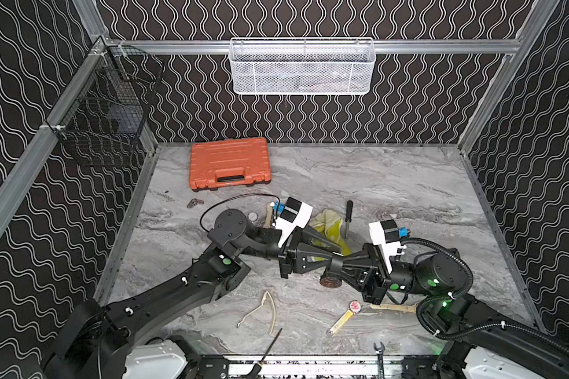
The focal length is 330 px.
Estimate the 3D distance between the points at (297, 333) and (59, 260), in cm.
60.0
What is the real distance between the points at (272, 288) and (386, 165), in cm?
59.5
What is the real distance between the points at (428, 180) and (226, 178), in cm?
69.6
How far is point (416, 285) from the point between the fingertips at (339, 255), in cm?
15.2
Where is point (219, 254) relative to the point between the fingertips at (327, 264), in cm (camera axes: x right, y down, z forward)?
-20.2, -1.4, 1.6
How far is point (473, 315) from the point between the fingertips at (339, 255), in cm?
24.6
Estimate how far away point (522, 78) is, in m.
0.965
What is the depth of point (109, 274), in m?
0.970
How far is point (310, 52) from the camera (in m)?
0.943
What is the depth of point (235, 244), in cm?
56.8
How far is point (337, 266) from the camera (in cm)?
57.7
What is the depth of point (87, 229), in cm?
88.9
